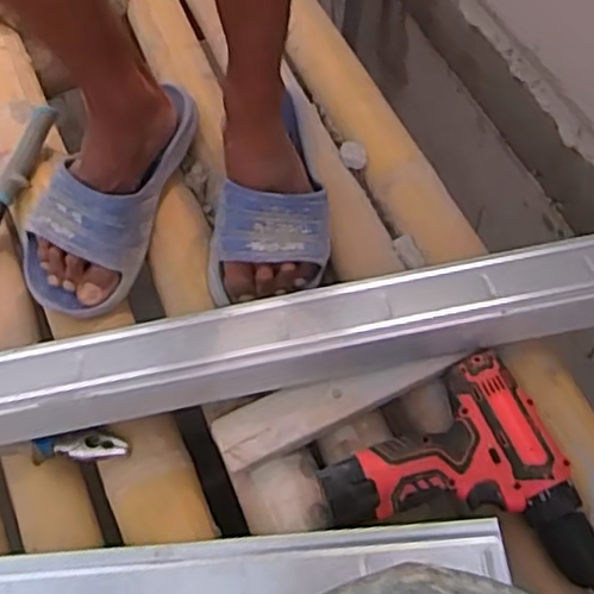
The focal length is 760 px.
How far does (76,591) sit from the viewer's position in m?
0.605

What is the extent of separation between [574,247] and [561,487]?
211 millimetres

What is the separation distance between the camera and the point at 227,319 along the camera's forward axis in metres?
0.673

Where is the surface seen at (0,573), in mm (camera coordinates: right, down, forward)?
(-227, 210, 602)

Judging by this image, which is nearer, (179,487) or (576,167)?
(179,487)

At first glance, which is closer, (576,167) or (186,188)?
(186,188)

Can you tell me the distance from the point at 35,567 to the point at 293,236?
34.6 centimetres

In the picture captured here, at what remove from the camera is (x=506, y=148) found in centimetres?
107.5

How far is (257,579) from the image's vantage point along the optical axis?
0.594 metres

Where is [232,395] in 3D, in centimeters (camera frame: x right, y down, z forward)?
(-5.5, 8.3, 65.7)

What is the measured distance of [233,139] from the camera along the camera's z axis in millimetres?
705

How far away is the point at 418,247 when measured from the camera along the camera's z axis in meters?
0.740

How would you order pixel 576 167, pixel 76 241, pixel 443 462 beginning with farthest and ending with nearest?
pixel 576 167
pixel 76 241
pixel 443 462

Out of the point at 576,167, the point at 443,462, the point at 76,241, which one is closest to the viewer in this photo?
the point at 443,462

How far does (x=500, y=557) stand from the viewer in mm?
590

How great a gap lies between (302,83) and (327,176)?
0.406ft

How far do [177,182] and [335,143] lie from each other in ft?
0.566

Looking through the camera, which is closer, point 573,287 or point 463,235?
point 573,287

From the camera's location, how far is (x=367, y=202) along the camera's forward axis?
2.548 feet

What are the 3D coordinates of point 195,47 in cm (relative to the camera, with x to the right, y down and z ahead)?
(-11.9, -29.3, 87.5)

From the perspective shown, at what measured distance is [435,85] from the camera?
1202 mm

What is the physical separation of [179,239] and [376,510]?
0.314m

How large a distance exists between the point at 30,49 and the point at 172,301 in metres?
0.386
